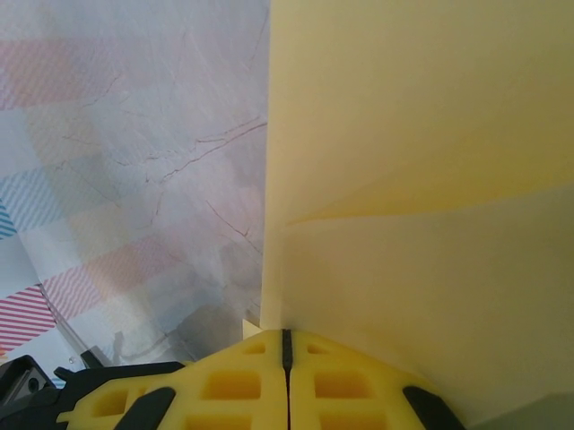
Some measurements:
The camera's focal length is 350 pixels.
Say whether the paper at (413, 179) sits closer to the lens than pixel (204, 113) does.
yes

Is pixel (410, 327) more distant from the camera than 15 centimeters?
no

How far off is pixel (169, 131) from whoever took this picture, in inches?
roughly 3.8 inches

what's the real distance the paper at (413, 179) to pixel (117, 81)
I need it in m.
roughly 0.096 meters

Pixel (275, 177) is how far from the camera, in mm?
roughly 75 millimeters

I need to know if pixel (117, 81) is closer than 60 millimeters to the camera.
no

